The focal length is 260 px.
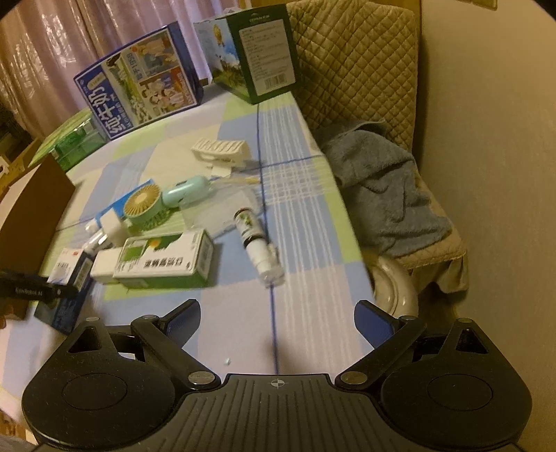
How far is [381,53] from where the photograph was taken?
0.54 meters

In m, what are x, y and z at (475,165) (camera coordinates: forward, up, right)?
(0.547, 0.206, 0.552)

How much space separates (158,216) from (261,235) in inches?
6.47

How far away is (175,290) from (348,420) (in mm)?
260

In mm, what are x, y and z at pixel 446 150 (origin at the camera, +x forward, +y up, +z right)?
(667, 284, 539)

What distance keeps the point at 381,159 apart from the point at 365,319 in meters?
0.59

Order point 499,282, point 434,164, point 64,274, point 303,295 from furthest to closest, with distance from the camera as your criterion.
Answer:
point 434,164 → point 499,282 → point 64,274 → point 303,295

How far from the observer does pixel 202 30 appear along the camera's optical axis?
0.45 metres

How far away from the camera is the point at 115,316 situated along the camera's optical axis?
260mm

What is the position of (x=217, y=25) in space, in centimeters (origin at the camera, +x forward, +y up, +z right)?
(37.3, 42.0, -11.8)

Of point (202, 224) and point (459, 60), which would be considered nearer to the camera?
point (202, 224)

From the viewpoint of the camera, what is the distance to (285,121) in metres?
0.43

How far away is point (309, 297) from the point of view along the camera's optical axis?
237 millimetres

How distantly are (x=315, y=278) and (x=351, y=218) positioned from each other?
1.253ft

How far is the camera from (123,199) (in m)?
0.38

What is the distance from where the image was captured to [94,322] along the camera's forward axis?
72mm

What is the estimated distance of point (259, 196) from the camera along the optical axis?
1.081 feet

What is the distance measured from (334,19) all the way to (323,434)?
0.75 metres

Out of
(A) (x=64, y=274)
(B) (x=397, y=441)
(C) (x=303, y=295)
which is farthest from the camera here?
(A) (x=64, y=274)

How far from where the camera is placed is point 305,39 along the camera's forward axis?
516 millimetres

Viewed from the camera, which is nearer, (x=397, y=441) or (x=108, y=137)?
(x=397, y=441)

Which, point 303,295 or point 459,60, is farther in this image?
point 459,60

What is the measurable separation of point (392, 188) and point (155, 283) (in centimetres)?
59.6
